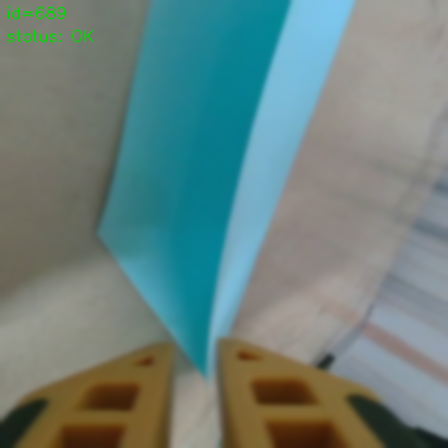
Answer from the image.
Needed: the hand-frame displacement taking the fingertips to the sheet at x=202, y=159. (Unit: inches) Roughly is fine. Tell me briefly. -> 0 inches to the right, 2 inches up and 0 inches forward from the fingertips.
